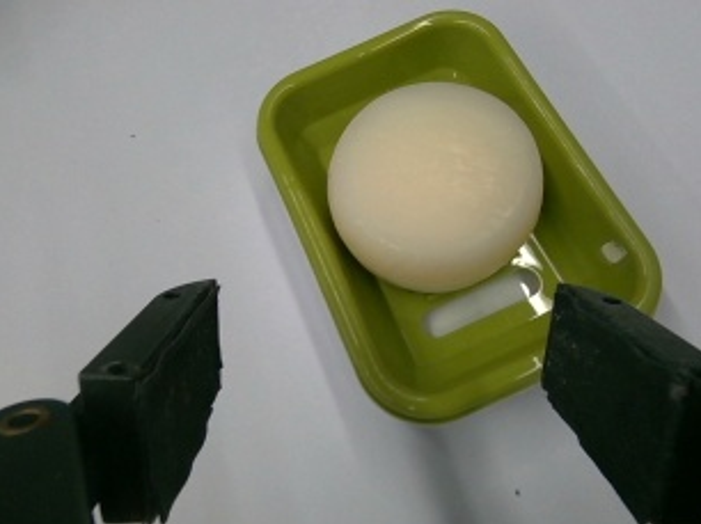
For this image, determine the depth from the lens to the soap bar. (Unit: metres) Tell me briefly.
Roughly 0.143 m from the viewpoint.
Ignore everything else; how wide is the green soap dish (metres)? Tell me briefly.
Best guess: 0.092 m.
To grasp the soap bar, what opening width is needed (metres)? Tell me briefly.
Around 0.064 m, I'd say.
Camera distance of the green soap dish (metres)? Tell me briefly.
It's about 0.169 m away.
